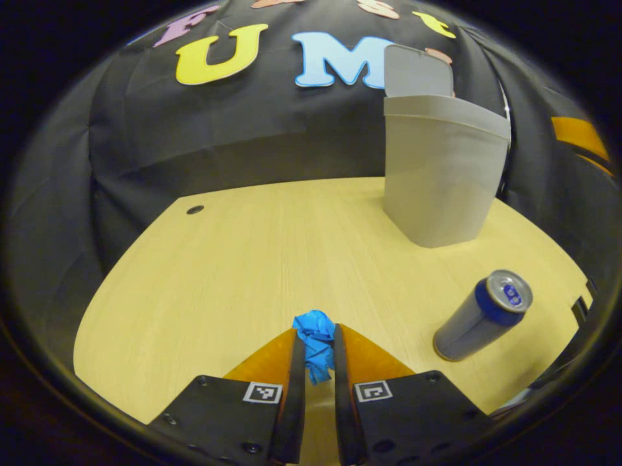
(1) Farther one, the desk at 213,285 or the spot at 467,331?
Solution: Probably the desk at 213,285.
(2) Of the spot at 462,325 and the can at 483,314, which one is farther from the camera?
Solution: I'd go with the spot at 462,325.
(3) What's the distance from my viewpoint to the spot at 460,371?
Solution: I'd estimate 13.7 cm.
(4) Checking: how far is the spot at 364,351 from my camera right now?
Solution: Its depth is about 9.5 cm.
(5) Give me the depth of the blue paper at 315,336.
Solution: I'd say 12.2 cm.
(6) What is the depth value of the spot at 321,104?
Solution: 56.6 cm, roughly.
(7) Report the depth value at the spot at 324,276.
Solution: It's 30.2 cm away.
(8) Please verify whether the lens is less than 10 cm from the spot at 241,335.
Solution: No.
